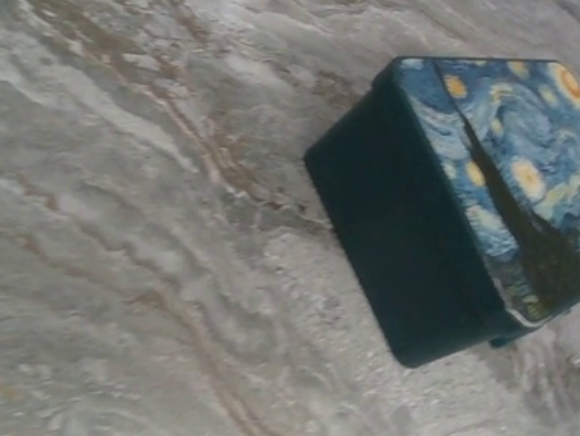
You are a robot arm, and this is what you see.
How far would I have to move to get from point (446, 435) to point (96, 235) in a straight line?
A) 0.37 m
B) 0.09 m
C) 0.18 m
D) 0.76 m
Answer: C
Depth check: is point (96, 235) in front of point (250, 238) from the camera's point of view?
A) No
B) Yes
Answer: B
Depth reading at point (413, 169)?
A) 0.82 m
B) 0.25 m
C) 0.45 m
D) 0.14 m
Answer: B
